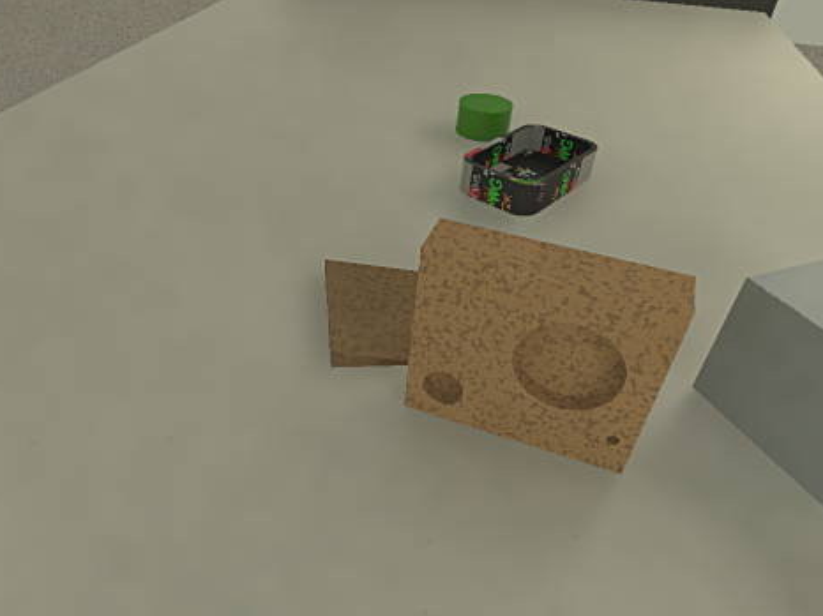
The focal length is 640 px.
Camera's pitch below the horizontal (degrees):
37
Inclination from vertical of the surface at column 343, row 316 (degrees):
81
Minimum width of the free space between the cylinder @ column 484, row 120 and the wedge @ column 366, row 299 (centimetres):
21.3
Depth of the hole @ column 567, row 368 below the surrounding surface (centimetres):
0.9
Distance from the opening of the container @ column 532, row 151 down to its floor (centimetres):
2.0
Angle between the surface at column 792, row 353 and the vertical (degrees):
0
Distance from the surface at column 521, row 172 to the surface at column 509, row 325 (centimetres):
28.1
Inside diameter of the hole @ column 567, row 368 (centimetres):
4.4
